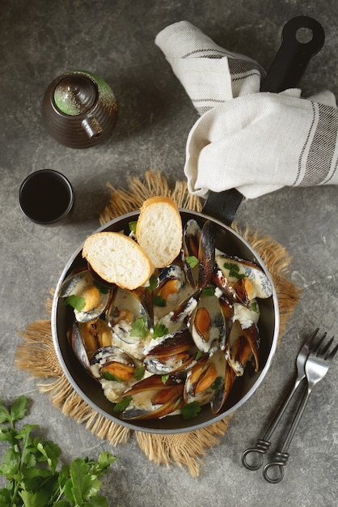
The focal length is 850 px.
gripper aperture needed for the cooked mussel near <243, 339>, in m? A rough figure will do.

0.03 m

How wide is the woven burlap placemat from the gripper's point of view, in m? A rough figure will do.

0.26 m

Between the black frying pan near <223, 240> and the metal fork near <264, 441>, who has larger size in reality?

the black frying pan

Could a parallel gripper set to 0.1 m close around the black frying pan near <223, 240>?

nope

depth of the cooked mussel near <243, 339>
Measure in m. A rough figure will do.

0.83 m

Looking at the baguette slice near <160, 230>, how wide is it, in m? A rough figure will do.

0.04 m

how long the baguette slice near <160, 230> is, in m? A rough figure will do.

0.07 m

